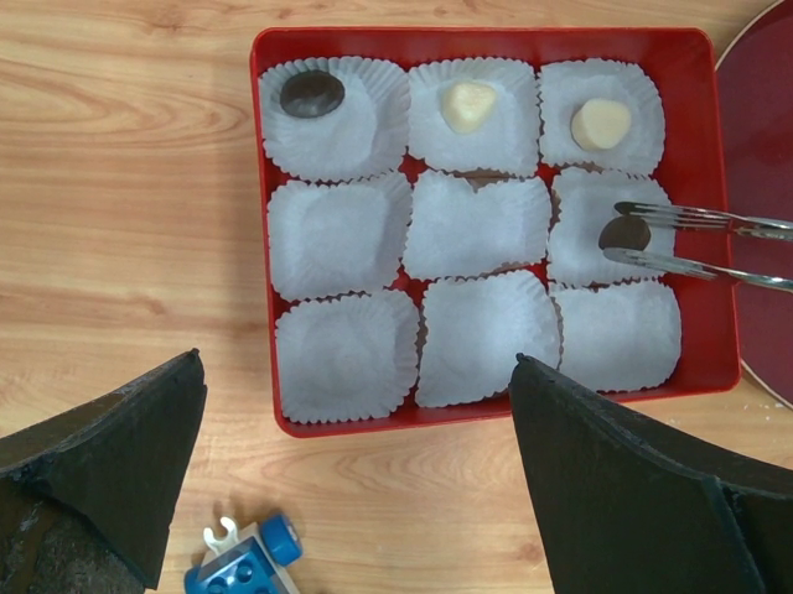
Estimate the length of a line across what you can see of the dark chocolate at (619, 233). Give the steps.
Actual size ≈ 2.7 cm
Edge pixels: (601, 233), (649, 233)
Size in the image = 649 - 601 = 48 px
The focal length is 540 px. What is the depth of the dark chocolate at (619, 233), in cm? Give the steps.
Distance = focal length × actual size / size in the image = 540 × 2.7 / 48 = 30.4 cm
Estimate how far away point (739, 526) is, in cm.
6.1
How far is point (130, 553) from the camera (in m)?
0.10
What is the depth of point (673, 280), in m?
0.33
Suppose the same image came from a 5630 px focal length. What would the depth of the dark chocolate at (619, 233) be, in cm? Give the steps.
Distance = focal length × actual size / size in the image = 5630 × 2.7 / 48 = 316.7 cm
